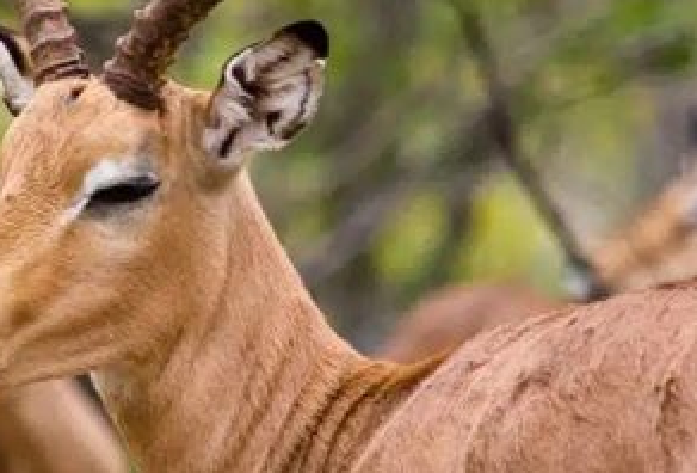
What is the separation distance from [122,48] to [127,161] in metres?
0.23

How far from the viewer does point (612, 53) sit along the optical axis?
859 inches

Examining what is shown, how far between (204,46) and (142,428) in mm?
10323

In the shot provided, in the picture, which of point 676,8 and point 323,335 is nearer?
point 323,335

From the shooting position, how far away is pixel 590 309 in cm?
993

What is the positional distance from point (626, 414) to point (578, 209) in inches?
1234

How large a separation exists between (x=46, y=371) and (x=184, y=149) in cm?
50

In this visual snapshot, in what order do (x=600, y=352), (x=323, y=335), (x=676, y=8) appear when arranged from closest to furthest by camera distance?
(x=600, y=352) → (x=323, y=335) → (x=676, y=8)

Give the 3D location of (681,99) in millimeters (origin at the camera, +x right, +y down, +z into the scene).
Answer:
(1612, -664, 33130)

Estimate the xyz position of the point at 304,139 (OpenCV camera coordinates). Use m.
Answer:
(-0.17, -0.36, 25.59)

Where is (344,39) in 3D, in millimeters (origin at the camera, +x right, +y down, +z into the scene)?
(-13, -700, 24330)

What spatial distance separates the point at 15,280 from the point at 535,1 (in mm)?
13121

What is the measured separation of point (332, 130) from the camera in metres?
25.5

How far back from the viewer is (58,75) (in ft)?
35.8

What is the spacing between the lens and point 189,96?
10.7 m

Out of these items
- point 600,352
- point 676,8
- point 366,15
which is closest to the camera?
point 600,352

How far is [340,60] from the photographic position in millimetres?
24314

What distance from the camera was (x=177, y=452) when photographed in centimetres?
1101

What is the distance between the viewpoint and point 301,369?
36.7 ft

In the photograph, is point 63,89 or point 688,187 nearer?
point 63,89

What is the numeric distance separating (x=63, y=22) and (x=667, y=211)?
11.7m

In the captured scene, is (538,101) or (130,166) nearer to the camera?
(130,166)

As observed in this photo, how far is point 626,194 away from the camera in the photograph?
41254 mm
